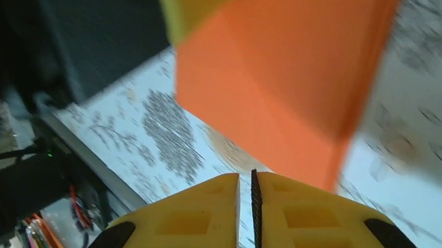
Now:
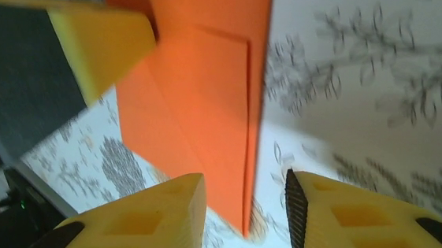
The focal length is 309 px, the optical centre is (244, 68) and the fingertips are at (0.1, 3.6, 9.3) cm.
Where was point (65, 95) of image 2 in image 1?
[147, 30]
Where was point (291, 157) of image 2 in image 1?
[399, 121]
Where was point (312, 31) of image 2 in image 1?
out of view
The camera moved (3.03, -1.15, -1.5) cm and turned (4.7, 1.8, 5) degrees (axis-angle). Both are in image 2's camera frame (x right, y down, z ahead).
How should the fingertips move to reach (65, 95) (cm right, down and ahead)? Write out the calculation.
Match in image 1: (147, 30)
Lens distortion: small
Corrected for the turn = (147, 30) rotated by (-4.7, -1.8, -5) degrees = (135, 64)
Shift in x = 135 - 65 = 70 px
Pixels from centre = 135 - 244 = -109 px
Depth = (focal length * move right - pixels from centre * move ahead) / shift = (309 * 3.03 - (-109) * (-1.5)) / 70 = (936.27 - 163.5) / 70 = 772.77 / 70 = 11.0 cm
Right of the camera = (x - centre x) * depth / focal length = (65 - 244) * 11.0 / 309 = -6.4 cm
Down from the camera = (y - centre y) * depth / focal length = (95 - 68) * 11.0 / 309 = 1.0 cm
From the fingertips = (right, down, depth) - fingertips = (-6.4, 1.0, 11.0) - (0.1, 3.6, 9.3) = (-6.5, -2.6, 1.7) cm
Between the fingers? no
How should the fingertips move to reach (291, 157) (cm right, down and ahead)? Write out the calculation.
Match in image 1: (399, 121)
Lens distortion: small
Corrected for the turn = (399, 121) rotated by (-4.7, -1.8, -5) degrees = (394, 133)
Shift in x = 394 - 291 = 103 px
Pixels from centre = 394 - 244 = 150 px
Depth = (focal length * move right - pixels from centre * move ahead) / shift = (309 * 3.03 - 150 * (-1.5)) / 103 = (936.27 - (-225)) / 103 = 1161.27 / 103 = 11.3 cm
Right of the camera = (x - centre x) * depth / focal length = (291 - 244) * 11.3 / 309 = 1.7 cm
Down from the camera = (y - centre y) * depth / focal length = (157 - 68) * 11.3 / 309 = 3.3 cm
From the fingertips = (right, down, depth) - fingertips = (1.7, 3.3, 11.3) - (0.1, 3.6, 9.3) = (1.6, -0.3, 2.0) cm
Between the fingers? no
